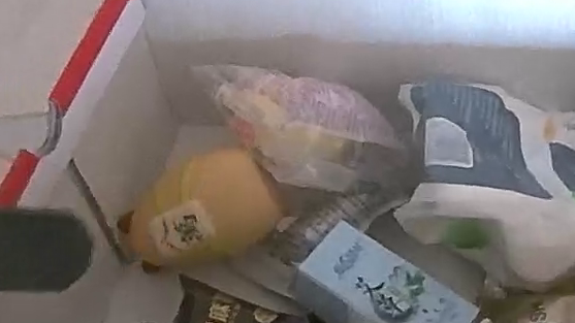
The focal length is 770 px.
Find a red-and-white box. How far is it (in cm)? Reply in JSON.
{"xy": [416, 12], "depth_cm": 35.3}
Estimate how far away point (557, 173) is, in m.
0.322
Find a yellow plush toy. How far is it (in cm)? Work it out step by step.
Pixel: (210, 214)
Endpoints: (183, 157), (215, 261)
Size in the image = √((215 - 183)² + (261 - 157)²) = 109 px
Physical size ≈ 4.8 cm
Depth = focal length · physical size / size in the image = 770 · 4.8 / 109 = 33.9 cm
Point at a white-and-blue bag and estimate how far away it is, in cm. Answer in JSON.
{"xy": [499, 167], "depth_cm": 30.4}
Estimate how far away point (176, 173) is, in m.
0.337
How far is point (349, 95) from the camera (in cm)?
34.9
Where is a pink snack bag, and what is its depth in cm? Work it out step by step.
Pixel: (302, 110)
Endpoints: (284, 187), (306, 77)
Size in the image = √((306 - 284)² + (187 - 77)²) = 112 px
Physical size ≈ 5.0 cm
Depth = focal length · physical size / size in the image = 770 · 5.0 / 112 = 34.4 cm
